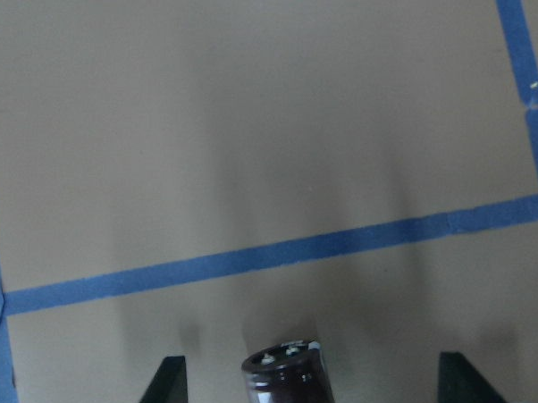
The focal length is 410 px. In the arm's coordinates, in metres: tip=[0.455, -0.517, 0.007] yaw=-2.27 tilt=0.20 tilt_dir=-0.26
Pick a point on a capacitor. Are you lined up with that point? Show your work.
Capacitor: at (289, 386)
Going straight down, the gripper lands at: (308, 364)
Gap right in the image ≈ -0.007 m
Gap up in the image ≈ -0.002 m
Image right, in the arm's axes = (cos(yaw), sin(yaw)) = (cos(-2.27), sin(-2.27)) = (-0.644, -0.765)
Image up, in the arm's axes = (-sin(yaw), cos(yaw)) = (0.765, -0.644)
Move = gap right × image right + gap up × image up = -0.007 × (-0.644, -0.765) + (-0.002) × (0.765, -0.644) = (0.003, 0.007) m
Goal = tip + move = (0.455, -0.517) + (0.003, 0.007) = (0.458, -0.510) m
Distance to move = √(0.003² + 0.007²) = 0.008 m
Lined up (within 0.02 m)? 0.008 < 0.02, so yes
